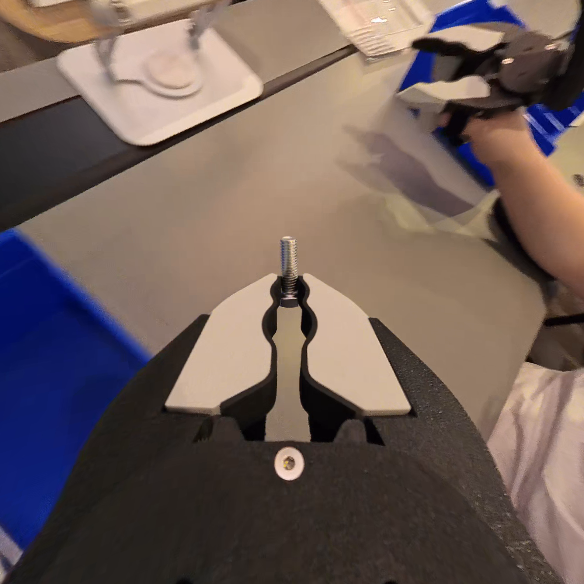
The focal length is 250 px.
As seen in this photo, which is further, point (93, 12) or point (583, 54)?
point (583, 54)

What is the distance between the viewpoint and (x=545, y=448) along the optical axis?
0.322 m

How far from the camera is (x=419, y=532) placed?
0.041m

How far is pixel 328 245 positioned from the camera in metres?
0.345

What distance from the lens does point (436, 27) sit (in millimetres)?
402

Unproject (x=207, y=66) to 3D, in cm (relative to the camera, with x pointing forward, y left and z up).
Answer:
(36.8, 12.7, 33.8)

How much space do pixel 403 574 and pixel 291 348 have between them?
0.851ft

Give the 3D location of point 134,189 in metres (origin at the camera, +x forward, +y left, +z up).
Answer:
(0.296, 0.190, 0.123)

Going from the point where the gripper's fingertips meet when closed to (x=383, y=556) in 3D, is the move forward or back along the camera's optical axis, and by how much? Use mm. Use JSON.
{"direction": "back", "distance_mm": 106}

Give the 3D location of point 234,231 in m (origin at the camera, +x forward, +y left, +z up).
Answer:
(0.315, 0.074, 0.078)

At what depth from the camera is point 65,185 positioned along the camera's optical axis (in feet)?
0.910

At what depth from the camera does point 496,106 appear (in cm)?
26.1

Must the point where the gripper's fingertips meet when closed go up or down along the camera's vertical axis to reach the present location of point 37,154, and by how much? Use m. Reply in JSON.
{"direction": "up", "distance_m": 0.148}

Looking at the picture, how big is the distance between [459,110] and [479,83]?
2.6 centimetres

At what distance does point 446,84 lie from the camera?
0.893ft

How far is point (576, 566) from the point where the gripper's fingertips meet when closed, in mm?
416

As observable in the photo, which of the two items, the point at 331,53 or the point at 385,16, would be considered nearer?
the point at 331,53

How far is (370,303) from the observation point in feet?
1.112

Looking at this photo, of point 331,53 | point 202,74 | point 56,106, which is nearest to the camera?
point 56,106

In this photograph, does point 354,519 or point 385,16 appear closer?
point 354,519

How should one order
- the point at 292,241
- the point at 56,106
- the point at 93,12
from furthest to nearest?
1. the point at 56,106
2. the point at 93,12
3. the point at 292,241

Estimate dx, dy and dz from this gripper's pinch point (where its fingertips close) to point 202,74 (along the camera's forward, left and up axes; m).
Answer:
(0.217, 0.131, 0.313)

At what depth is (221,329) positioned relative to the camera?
0.290 feet

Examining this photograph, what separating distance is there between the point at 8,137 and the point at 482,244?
0.672 meters

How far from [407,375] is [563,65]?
0.373 metres

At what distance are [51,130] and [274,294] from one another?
0.381m

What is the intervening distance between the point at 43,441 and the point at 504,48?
60.6cm
